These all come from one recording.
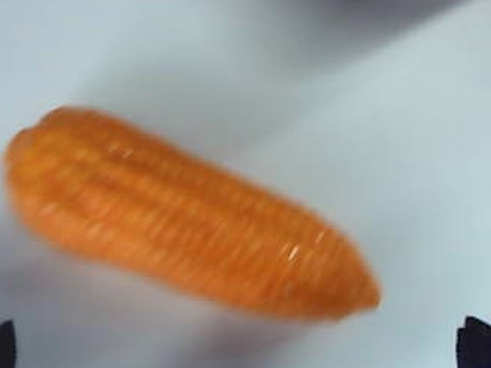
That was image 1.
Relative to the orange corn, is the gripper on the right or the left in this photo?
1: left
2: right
2
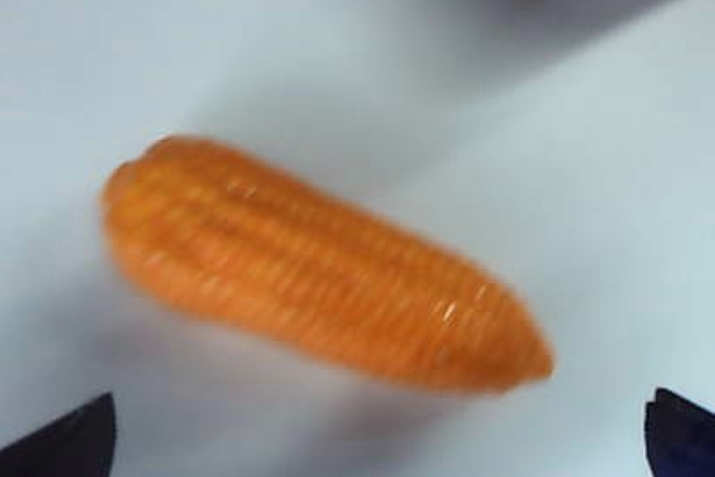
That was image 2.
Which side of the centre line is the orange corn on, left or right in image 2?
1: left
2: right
1
